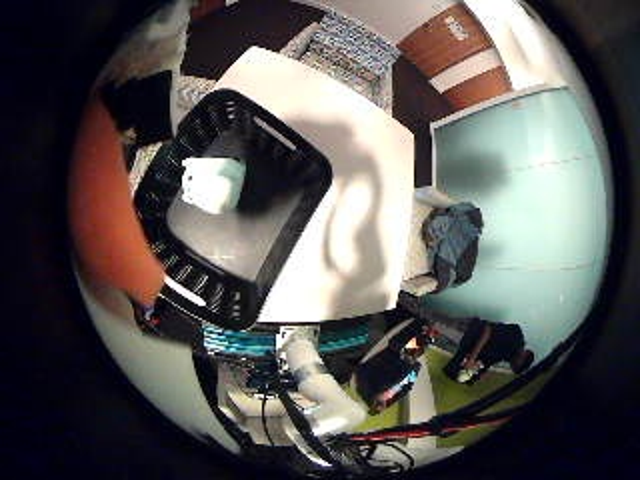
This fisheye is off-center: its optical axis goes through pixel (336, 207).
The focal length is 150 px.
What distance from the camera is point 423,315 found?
1053 mm

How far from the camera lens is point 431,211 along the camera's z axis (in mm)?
1228

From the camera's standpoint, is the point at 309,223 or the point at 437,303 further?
the point at 437,303

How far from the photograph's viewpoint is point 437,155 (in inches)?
86.03

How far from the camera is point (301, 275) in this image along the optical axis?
362 mm

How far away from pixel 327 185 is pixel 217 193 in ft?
0.652

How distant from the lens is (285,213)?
1.156 ft

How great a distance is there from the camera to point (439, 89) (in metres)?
2.899

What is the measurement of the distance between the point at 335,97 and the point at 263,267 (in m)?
0.567

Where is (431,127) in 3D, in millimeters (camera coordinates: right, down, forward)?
(1728, -1449, 2341)

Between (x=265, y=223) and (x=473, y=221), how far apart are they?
5.012 ft

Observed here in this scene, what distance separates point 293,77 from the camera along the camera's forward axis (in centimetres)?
38.7

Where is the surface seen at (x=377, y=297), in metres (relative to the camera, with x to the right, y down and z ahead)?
(0.136, 0.334, 0.476)

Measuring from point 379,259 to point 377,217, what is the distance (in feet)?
0.480

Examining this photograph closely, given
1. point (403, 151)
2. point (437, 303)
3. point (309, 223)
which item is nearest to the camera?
point (309, 223)

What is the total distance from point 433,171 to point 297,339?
2700 mm

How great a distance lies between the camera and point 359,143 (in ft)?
1.603

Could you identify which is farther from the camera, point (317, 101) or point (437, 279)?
point (437, 279)

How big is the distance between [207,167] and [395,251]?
0.602 m

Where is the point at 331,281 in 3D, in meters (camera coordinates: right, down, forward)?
(-0.023, 0.220, 0.400)

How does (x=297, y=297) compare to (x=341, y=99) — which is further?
(x=341, y=99)

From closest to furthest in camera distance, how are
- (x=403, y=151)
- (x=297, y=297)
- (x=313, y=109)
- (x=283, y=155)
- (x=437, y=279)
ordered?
1. (x=283, y=155)
2. (x=297, y=297)
3. (x=313, y=109)
4. (x=403, y=151)
5. (x=437, y=279)

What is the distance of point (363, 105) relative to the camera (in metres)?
0.518
